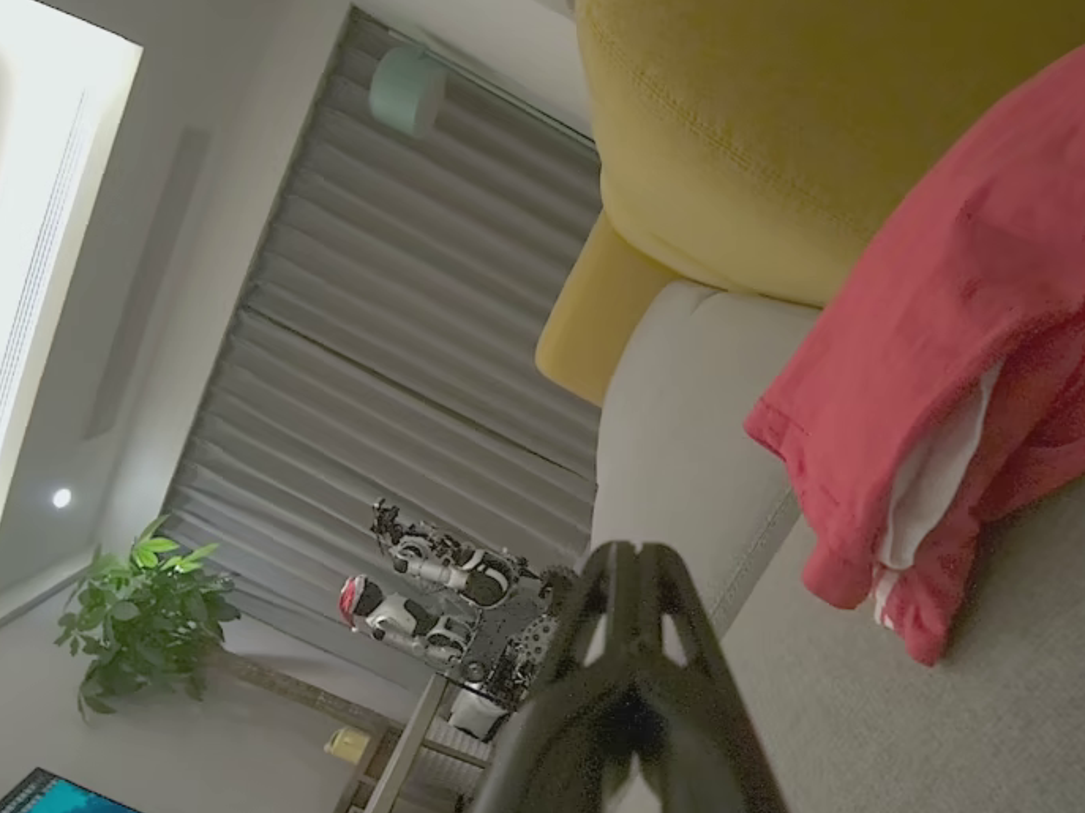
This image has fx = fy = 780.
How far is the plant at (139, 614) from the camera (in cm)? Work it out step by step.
Actual span ≈ 67.7 cm
Endpoints: (60, 627), (228, 600)
Span in the image = √((228 − 60)² + (627 − 600)²) = 170 px
Depth = focal length × actual span / span in the image = 780 × 67.7 / 170 = 310.6 cm
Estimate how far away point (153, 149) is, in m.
3.006
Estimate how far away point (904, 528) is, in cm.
24.9
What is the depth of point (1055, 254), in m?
0.234
